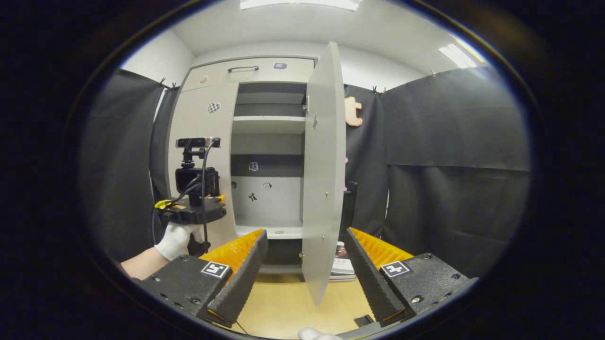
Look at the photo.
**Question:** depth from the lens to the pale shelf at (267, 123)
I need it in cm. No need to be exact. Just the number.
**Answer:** 47

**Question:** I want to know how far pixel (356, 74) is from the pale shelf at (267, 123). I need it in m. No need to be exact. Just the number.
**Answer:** 1.19

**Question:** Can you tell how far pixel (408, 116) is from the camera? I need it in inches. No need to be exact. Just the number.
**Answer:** 34

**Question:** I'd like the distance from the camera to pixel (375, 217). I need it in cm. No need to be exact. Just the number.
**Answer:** 111

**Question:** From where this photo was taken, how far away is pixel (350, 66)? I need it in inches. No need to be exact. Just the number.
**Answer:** 41

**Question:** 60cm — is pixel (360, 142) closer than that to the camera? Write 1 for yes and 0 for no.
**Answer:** 0

